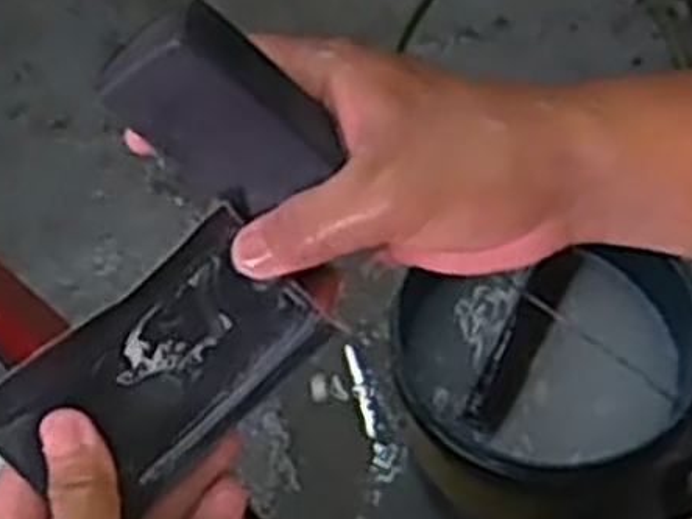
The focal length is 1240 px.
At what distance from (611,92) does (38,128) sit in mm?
1434

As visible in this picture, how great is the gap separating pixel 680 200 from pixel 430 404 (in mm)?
846

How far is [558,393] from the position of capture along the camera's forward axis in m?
1.268

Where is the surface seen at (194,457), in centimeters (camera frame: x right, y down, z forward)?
(-5.4, 7.0, 43.8)

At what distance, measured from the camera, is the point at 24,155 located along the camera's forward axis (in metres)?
1.723

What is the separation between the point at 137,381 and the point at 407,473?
1.078 meters

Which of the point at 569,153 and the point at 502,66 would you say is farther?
the point at 502,66

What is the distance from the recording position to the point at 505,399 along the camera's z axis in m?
1.269

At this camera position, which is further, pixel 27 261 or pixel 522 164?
pixel 27 261

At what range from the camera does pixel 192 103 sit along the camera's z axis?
39.6 centimetres

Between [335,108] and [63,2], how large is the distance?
158.2 centimetres

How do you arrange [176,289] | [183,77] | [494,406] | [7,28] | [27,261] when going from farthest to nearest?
[7,28], [27,261], [494,406], [176,289], [183,77]

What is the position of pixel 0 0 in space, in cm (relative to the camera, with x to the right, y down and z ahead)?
(-54.8, -41.1, 194.4)

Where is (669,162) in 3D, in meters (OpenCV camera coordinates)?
(0.106, -0.032, 0.413)

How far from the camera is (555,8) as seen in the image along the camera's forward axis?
184.5 cm

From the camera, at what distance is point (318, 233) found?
16.44 inches

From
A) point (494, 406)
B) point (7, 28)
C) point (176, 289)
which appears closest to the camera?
point (176, 289)

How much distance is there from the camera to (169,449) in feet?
1.422

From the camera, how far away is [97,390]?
0.425 meters

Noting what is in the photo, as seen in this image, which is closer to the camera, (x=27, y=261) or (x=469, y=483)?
(x=469, y=483)

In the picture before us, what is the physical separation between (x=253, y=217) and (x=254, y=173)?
20mm

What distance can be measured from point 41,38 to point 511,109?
62.85 inches

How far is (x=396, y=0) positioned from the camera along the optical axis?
75.38 inches
